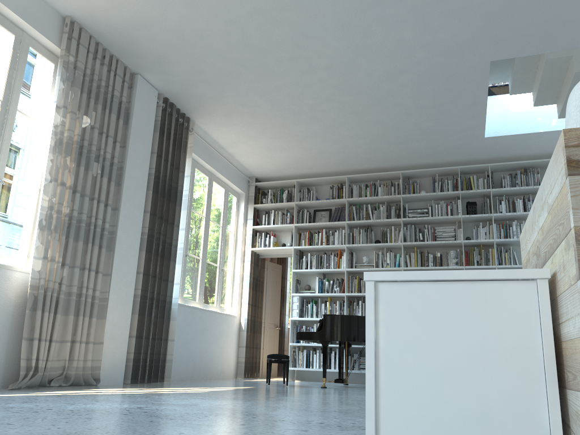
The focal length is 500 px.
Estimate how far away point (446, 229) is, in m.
7.38
